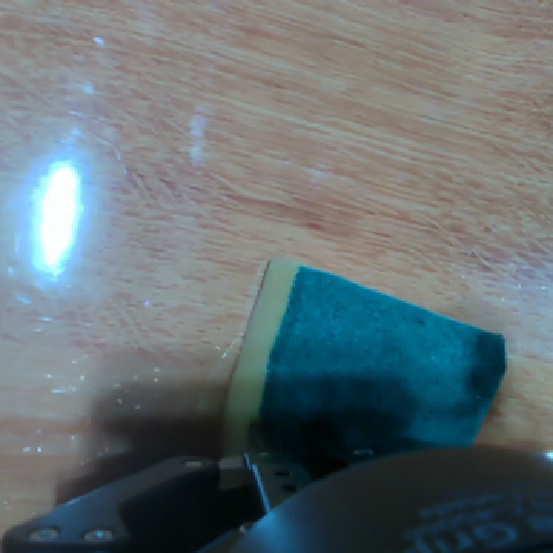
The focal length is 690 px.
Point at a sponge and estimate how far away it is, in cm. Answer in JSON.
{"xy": [364, 370], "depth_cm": 21.8}
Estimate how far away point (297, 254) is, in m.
0.231
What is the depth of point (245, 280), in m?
0.229
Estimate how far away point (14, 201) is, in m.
0.220
